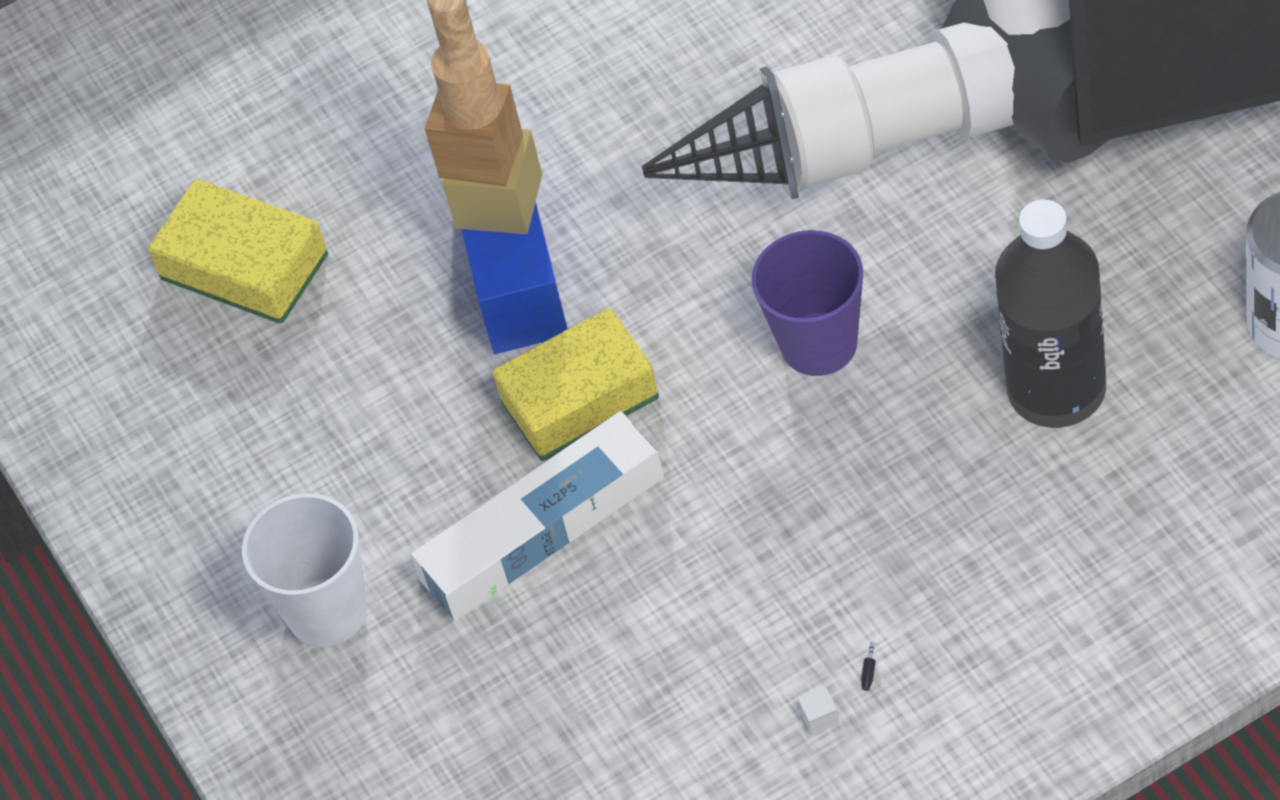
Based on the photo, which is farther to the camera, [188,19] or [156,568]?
[188,19]

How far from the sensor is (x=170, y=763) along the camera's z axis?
3.33m

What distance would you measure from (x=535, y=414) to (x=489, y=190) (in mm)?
159

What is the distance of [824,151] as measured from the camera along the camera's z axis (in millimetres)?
2638

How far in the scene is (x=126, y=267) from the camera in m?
2.82

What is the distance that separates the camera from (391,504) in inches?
105.20

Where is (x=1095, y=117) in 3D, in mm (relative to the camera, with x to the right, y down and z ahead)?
(314, -194, 2649)

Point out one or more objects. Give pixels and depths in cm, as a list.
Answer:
- block (476,146): 262.8 cm
- cylinder (454,33): 255.0 cm

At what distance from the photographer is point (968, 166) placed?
108.88 inches

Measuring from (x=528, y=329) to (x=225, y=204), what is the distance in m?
0.25

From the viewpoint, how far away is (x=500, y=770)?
2544 mm

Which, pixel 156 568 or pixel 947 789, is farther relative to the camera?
pixel 156 568

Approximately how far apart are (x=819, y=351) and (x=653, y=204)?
208 millimetres

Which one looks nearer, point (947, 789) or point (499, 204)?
point (947, 789)

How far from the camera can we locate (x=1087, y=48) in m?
2.59

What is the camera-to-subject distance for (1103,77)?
8.578ft

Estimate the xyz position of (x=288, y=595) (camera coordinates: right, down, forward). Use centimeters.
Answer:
(-23.2, 12.9, 253.7)

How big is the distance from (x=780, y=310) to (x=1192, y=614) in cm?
36.6
